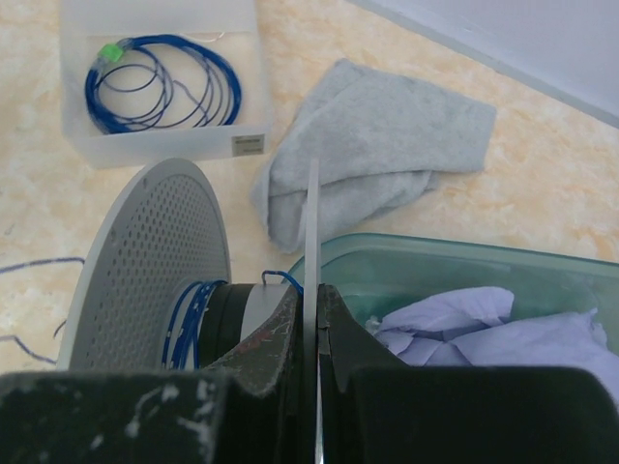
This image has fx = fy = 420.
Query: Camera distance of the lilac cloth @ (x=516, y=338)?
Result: About 32.9 centimetres from the camera.
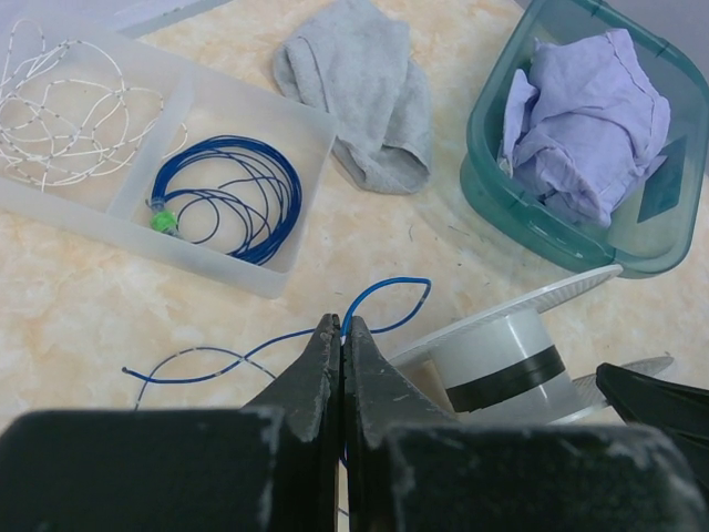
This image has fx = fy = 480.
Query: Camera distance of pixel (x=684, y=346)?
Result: About 52.7 centimetres from the camera.
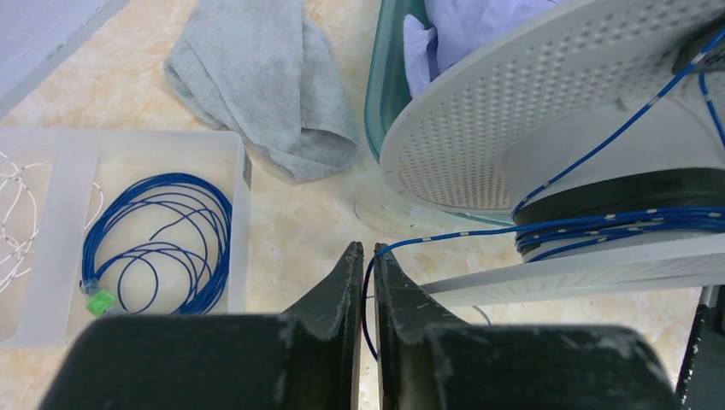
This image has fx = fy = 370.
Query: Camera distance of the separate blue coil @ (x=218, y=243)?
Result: About 34.0 centimetres from the camera.
